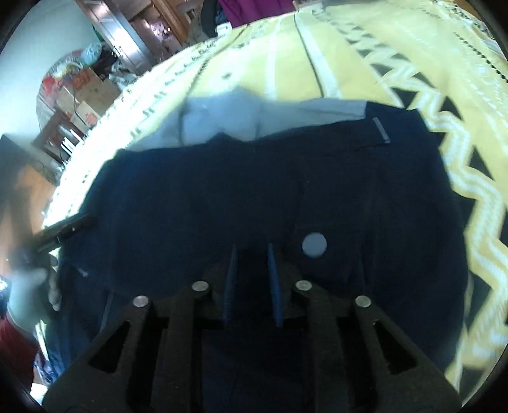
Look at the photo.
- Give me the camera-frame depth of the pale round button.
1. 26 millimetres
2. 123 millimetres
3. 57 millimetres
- 2
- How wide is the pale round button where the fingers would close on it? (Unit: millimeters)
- 17 millimetres
